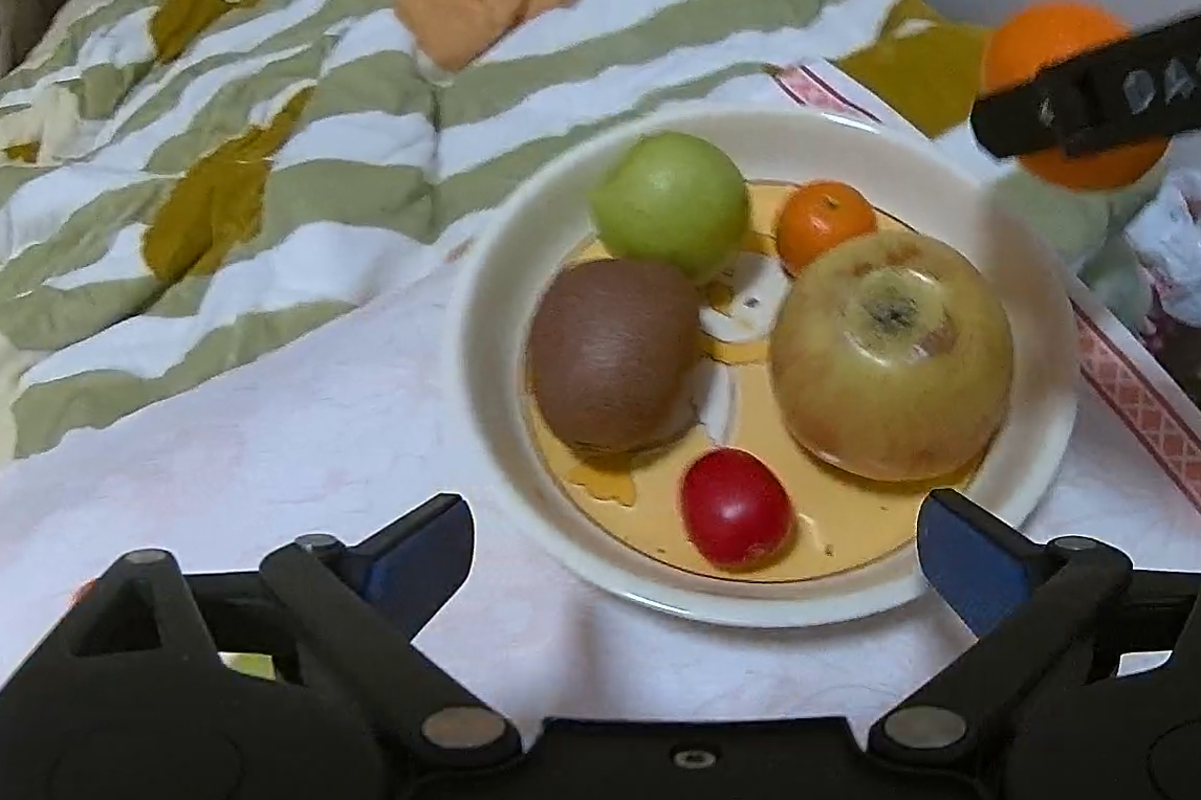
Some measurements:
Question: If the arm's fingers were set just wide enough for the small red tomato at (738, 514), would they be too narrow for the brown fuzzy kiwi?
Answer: Yes.

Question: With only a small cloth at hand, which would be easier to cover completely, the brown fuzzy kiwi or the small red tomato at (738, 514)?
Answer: The small red tomato.

